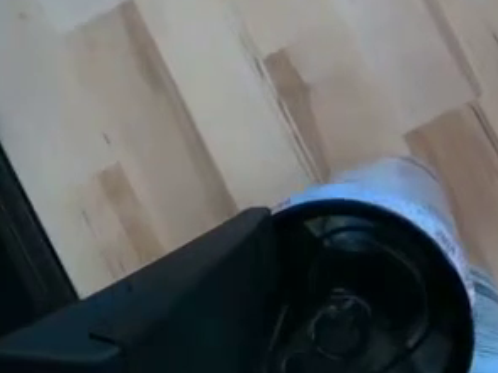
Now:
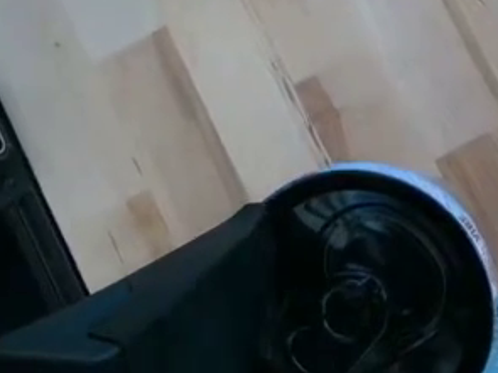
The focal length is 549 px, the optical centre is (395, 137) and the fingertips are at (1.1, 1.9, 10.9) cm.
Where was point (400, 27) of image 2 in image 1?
[369, 2]
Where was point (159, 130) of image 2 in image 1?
[127, 104]
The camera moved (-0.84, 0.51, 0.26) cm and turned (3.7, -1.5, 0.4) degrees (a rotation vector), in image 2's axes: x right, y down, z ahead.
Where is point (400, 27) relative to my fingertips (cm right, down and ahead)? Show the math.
In image 1: (369, 2)
Lens distortion: small, but the point shifts too little to triangulate reliably
Depth by eye: about 26.3 cm
Right of the camera = (x - centre x) * depth / focal length = (400 - 395) * 26.3 / 549 = 0.2 cm
Down from the camera = (y - centre y) * depth / focal length = (27 - 137) * 26.3 / 549 = -5.3 cm
From the fingertips = (right, down, depth) - fingertips = (0.2, -5.3, 26.3) - (1.1, 1.9, 10.9) = (-0.9, -7.2, 15.4) cm
Would the fingertips close on that exact spot? no
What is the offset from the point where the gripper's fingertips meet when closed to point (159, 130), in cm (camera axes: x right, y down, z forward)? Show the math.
In image 1: (127, 104)
Lens distortion: small, but the point shifts too little to triangulate reliably
Depth by eye: about 27.0 cm
Right of the camera = (x - centre x) * depth / focal length = (159 - 395) * 27.0 / 549 = -11.6 cm
Down from the camera = (y - centre y) * depth / focal length = (130 - 137) * 27.0 / 549 = -0.3 cm
From the fingertips = (right, down, depth) - fingertips = (-11.6, -0.3, 27.0) - (1.1, 1.9, 10.9) = (-12.7, -2.2, 16.1) cm
Would the fingertips close on that exact spot? no
